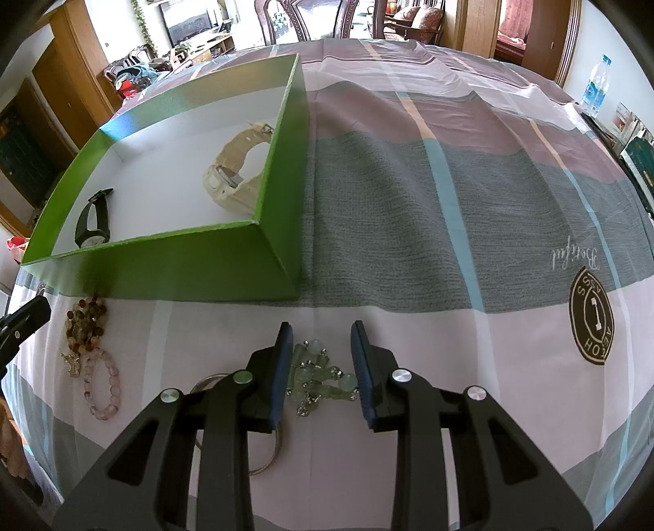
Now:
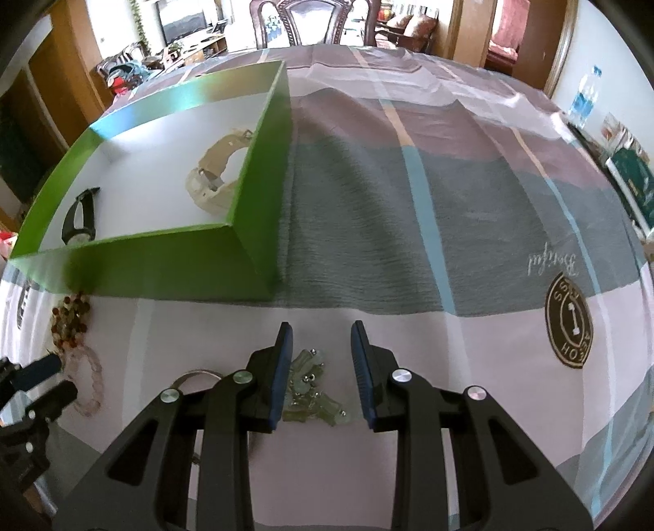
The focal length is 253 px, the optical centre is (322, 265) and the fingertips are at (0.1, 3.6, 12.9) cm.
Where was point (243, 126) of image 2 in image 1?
[261, 120]
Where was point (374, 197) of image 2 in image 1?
[400, 193]
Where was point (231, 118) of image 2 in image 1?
[247, 113]
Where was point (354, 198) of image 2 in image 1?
[379, 194]
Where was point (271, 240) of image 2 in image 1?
[295, 237]
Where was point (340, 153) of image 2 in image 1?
[363, 148]
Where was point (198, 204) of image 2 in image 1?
[217, 202]
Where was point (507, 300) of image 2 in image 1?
[533, 296]
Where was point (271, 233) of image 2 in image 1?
[294, 230]
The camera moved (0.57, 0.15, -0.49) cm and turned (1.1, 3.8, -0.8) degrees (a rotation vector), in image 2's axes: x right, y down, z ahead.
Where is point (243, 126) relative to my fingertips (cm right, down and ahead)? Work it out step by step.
Match in image 1: (261, 120)
Lens distortion: too large to triangulate
Depth ≈ 23.6 cm
Right of the camera ≈ -8.7 cm
Down from the camera ≈ -15.3 cm
Offset = (right, down, depth) - fingertips = (-8.7, -15.3, 23.6) - (0.1, 3.6, 12.9) = (-8.8, -18.9, 10.7) cm
Between the fingers? no
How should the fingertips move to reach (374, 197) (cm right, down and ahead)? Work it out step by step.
Match in image 1: (400, 193)
Lens distortion: small
With the camera's turn undone = (400, 193) rotated by (-1.1, -3.8, 0.8) degrees = (383, 200)
Disparity in x = 383 - 374 = 9 px, too small to triangulate
Depth ≈ 17.8 cm
Right of the camera ≈ 3.8 cm
Down from the camera ≈ -5.0 cm
Offset = (right, down, depth) - fingertips = (3.8, -5.0, 17.8) - (0.1, 3.6, 12.9) = (3.7, -8.6, 4.9) cm
Between the fingers? no
